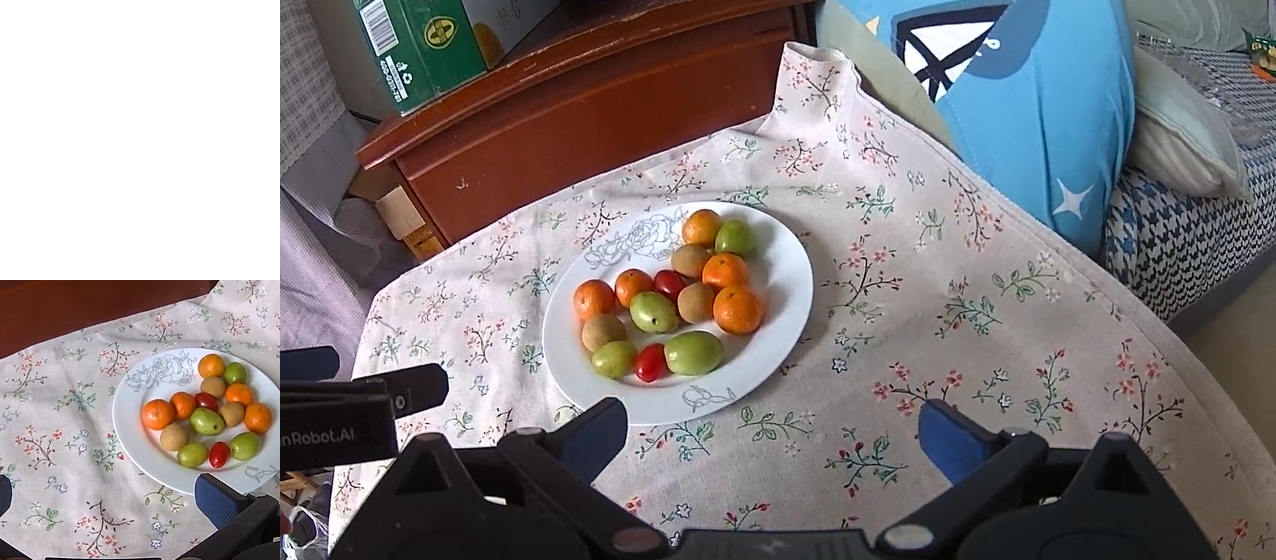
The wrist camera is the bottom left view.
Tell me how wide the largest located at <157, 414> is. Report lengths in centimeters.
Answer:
Looks like 3.7 cm.
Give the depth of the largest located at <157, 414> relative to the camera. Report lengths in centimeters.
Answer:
The depth is 29.6 cm.
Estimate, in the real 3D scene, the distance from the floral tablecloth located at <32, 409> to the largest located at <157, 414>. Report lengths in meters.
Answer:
I'd say 0.151 m.
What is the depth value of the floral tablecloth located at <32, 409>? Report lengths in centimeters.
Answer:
It's 35.2 cm away.
